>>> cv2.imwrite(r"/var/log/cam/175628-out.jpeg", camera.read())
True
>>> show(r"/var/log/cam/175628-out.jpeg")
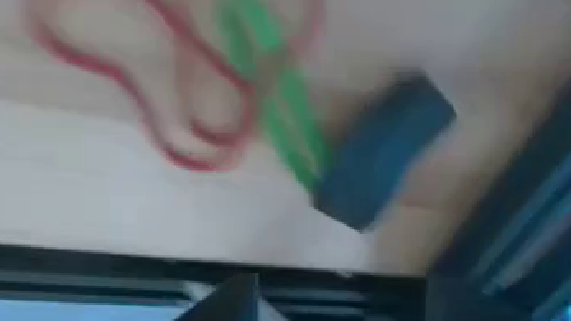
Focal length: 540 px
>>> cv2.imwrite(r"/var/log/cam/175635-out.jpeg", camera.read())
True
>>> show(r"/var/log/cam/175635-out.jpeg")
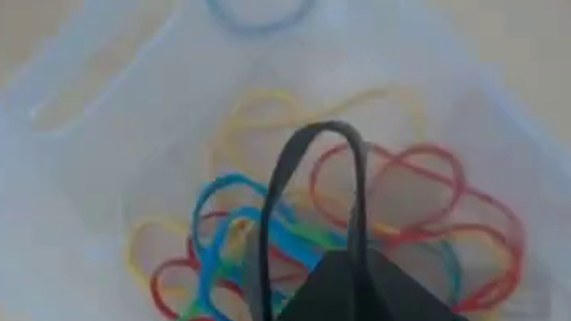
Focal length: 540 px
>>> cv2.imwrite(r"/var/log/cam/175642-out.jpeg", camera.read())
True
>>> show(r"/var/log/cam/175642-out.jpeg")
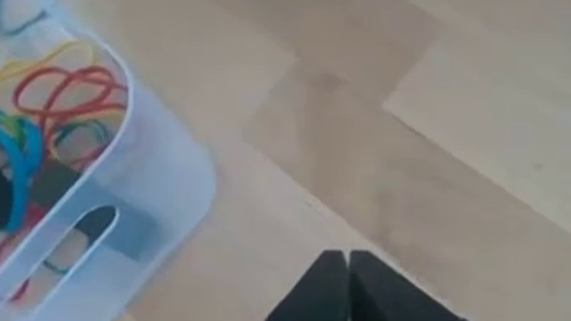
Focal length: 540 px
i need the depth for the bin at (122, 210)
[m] about 0.196 metres
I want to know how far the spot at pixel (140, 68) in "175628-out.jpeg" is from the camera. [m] about 0.156 metres
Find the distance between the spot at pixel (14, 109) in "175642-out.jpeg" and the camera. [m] about 0.304 metres
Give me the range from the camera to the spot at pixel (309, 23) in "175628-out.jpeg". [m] about 0.154 metres
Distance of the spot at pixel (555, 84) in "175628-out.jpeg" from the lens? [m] about 0.184 metres
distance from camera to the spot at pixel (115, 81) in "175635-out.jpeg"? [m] about 0.225 metres
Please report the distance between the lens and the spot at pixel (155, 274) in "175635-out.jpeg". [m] about 0.214 metres
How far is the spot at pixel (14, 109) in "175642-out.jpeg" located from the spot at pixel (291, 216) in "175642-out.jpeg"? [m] about 0.181 metres
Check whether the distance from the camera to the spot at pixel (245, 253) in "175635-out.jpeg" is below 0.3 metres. yes
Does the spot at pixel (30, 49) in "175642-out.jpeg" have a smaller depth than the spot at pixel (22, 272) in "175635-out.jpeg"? no
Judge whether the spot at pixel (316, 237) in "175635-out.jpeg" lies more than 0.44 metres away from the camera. no
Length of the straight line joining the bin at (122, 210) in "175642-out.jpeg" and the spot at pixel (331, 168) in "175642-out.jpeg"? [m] about 0.088 metres
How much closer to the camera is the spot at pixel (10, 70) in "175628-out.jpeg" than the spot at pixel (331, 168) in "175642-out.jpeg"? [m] 0.079 metres
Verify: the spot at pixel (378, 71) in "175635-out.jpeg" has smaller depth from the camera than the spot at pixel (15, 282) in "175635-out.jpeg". yes
